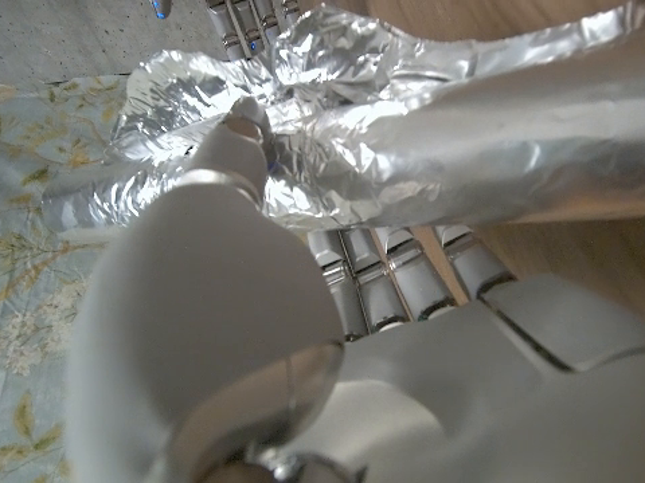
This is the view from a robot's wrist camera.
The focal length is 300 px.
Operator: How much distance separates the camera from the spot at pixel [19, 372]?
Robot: 432 millimetres
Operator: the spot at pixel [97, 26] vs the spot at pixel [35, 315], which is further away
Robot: the spot at pixel [97, 26]
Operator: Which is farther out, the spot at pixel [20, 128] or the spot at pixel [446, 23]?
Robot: the spot at pixel [20, 128]
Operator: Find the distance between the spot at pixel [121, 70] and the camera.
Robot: 890 millimetres
